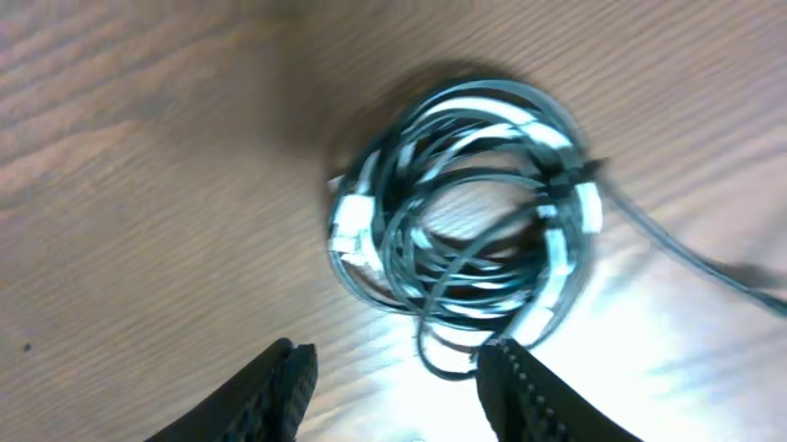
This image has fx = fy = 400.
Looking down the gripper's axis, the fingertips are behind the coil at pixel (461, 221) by 11 centimetres.
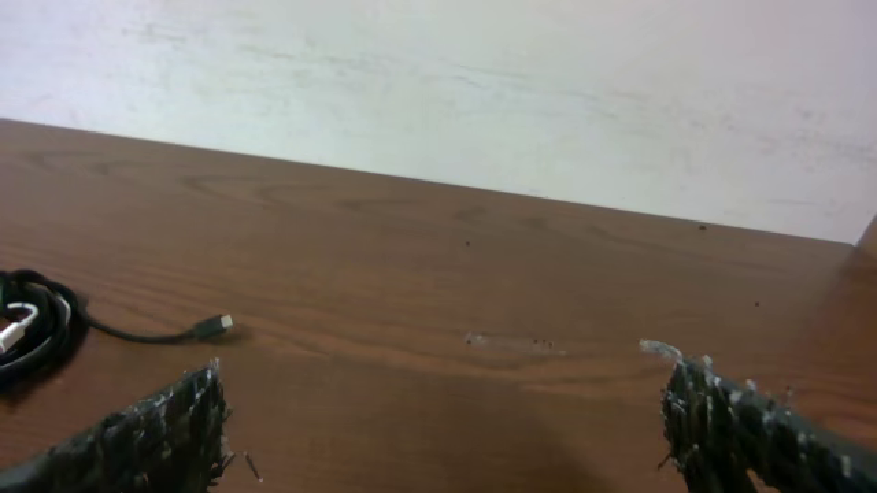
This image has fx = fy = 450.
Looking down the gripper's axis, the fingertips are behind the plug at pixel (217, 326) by 19 centimetres.
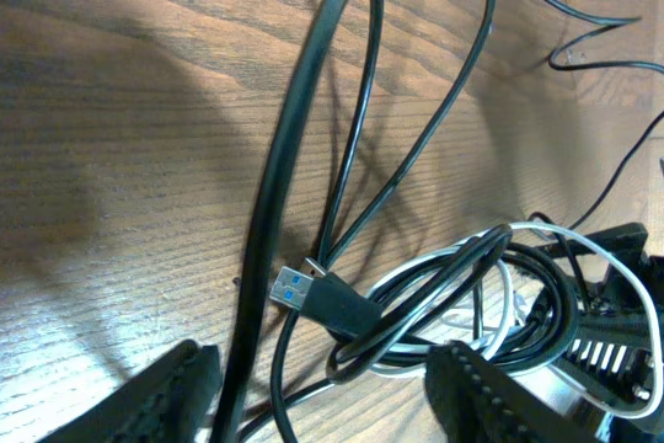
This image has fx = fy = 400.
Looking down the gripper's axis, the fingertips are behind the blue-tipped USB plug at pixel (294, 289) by 3 centimetres.
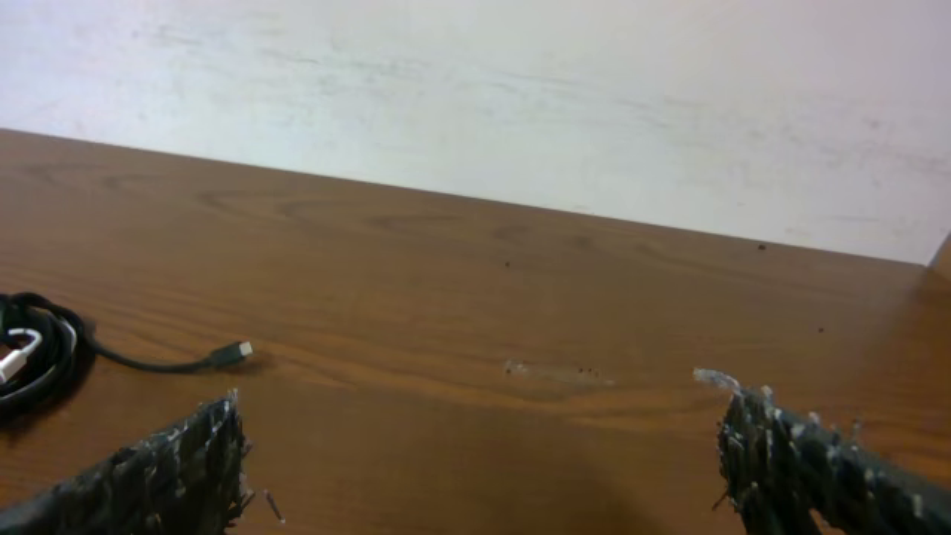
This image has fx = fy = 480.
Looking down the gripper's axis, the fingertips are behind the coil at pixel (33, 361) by 16 centimetres.
